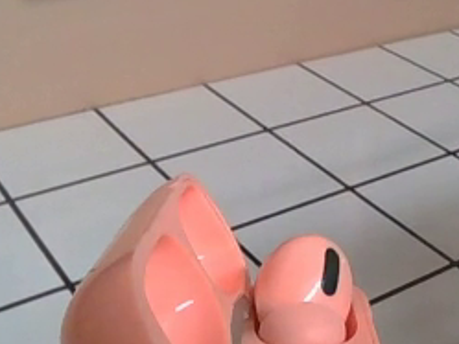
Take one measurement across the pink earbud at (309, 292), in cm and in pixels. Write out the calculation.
Physical span ≈ 1.5 cm
Edge pixels: (256, 299), (353, 287)
Span in pixels = √((353 - 256)² + (299 - 287)²) = 98 px
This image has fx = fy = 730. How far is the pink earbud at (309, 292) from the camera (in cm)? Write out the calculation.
Distance from the camera = focal length · physical span / span in pixels = 730 · 1.5 / 98 = 11.2 cm
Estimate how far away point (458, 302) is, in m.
0.408
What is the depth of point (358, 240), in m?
0.453
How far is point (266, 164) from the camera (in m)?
0.523
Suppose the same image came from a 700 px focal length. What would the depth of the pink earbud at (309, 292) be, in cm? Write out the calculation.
Distance from the camera = focal length · physical span / span in pixels = 700 · 1.5 / 98 = 10.7 cm
